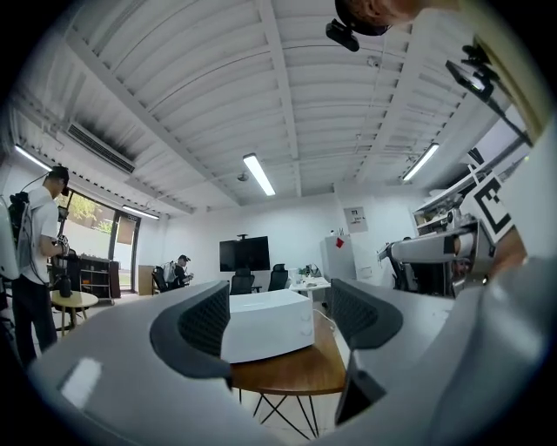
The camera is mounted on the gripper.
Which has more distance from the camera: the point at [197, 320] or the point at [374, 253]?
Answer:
The point at [374, 253].
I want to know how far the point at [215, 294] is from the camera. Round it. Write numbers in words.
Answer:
Six centimetres.
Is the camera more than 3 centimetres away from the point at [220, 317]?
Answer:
Yes.
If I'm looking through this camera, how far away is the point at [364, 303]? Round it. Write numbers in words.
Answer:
Five centimetres.
